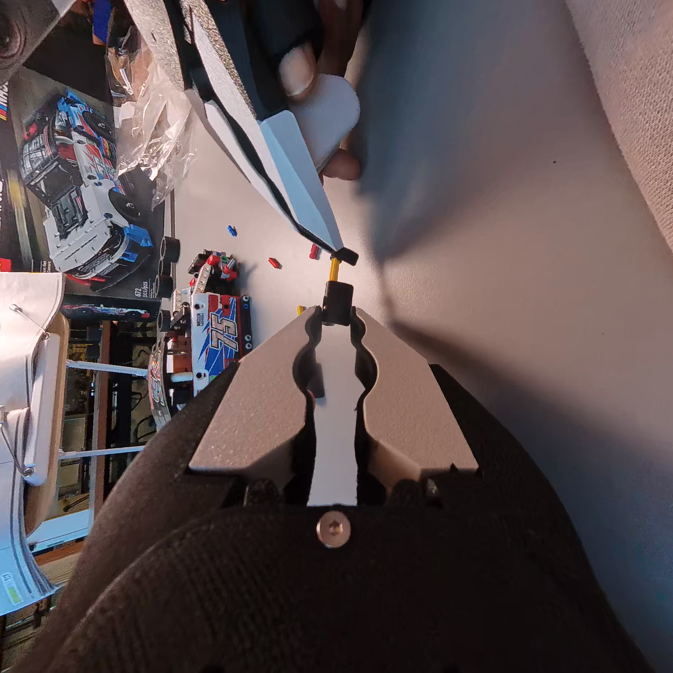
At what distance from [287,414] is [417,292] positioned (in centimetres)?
9.4

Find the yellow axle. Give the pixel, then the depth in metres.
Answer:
(333, 271), 0.157 metres

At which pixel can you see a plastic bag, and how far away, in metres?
(156, 120), 0.469 metres

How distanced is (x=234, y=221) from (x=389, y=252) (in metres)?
0.234

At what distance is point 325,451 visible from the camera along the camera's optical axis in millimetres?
188

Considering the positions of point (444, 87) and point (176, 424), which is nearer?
point (176, 424)

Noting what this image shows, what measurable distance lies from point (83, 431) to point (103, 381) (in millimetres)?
934

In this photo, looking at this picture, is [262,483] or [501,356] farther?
[501,356]

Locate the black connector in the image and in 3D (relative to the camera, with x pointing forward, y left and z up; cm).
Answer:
(338, 302), at (15.2, -0.1, 1.8)

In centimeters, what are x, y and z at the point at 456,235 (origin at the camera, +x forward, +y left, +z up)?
(12.7, -5.4, 4.5)

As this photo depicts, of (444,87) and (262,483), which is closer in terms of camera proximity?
(262,483)

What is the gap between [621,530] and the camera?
8.4 centimetres

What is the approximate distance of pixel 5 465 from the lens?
33.6cm

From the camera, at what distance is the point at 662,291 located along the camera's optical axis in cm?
8.0

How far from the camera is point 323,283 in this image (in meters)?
0.197

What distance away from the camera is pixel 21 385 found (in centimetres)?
37.8

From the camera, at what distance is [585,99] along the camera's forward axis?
9.5 cm

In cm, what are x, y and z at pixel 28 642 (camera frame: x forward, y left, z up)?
(405.6, 442.8, -439.3)

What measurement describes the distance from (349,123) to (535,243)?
104mm

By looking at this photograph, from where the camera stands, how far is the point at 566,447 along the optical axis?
95 mm
